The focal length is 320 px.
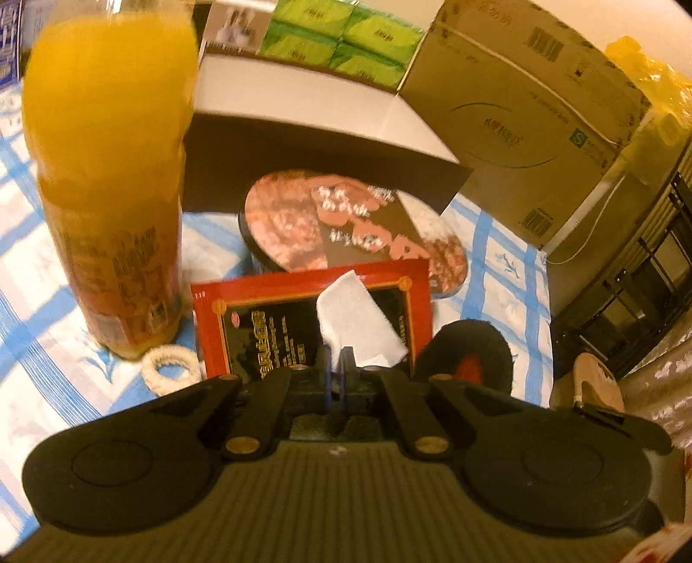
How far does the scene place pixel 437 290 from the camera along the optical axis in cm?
25.2

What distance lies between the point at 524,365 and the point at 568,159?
369 millimetres

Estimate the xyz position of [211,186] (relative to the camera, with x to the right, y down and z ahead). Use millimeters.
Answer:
(-125, -86, 296)

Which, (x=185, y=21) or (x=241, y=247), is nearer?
(x=185, y=21)

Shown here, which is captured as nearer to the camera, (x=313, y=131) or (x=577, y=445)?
(x=577, y=445)

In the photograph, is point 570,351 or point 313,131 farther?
point 570,351

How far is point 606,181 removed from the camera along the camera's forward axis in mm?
663

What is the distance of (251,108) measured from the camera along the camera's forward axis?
465 mm

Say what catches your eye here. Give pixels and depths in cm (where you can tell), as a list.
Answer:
- white folded cloth (356,321): 18.6 cm
- red packet (260,322): 20.5 cm
- small white knitted ring (171,373)
- orange juice bottle (108,194): 11.2 cm

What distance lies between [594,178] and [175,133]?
629 mm

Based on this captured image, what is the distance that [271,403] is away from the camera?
3.05 inches

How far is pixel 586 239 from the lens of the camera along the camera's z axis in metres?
0.79

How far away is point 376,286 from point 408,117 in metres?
0.40

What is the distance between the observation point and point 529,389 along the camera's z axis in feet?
1.08

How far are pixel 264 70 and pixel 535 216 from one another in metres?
0.55

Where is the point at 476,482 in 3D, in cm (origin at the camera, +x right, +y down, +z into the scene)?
(2.5, 3.8, 4.6)

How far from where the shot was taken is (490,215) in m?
0.57

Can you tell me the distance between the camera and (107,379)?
0.19m
